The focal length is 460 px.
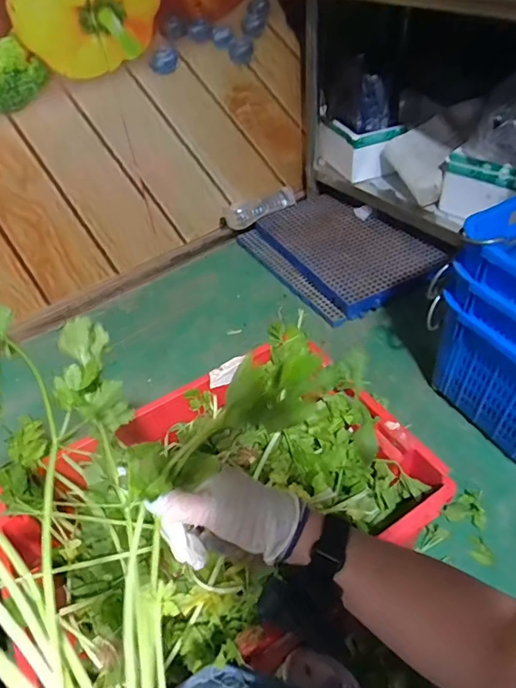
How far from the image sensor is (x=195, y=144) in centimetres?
154.2

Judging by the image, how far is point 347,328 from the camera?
1360mm

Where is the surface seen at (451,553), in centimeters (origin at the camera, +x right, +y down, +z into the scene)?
(37.0, 40.1, 88.0)

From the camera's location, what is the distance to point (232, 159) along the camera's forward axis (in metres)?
1.581

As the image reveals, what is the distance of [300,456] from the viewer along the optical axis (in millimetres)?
734

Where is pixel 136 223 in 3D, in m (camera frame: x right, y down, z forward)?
(-0.412, -0.408, 1.557)

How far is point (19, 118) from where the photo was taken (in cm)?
126.2

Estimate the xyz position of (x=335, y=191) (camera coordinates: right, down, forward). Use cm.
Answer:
(29.9, -58.9, 177.7)

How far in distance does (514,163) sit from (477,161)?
11.7 cm

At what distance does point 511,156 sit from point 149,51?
3.483 ft

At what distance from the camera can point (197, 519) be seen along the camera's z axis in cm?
38.1

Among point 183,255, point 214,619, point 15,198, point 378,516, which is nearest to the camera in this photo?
point 214,619

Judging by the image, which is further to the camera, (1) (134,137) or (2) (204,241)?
(2) (204,241)

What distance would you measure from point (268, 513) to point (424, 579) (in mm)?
133

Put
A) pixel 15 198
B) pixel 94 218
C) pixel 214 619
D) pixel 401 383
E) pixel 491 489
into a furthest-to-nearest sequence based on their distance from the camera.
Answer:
pixel 94 218
pixel 15 198
pixel 401 383
pixel 491 489
pixel 214 619

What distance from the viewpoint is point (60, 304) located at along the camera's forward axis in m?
1.526

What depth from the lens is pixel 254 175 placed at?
5.334ft

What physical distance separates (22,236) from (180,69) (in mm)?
699

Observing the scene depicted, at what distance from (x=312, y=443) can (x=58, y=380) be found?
0.924m

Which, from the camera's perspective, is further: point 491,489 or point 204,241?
point 204,241

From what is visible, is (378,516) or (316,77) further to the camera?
(316,77)

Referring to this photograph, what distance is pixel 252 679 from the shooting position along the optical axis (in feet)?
1.610

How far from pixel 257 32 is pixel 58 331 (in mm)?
1116
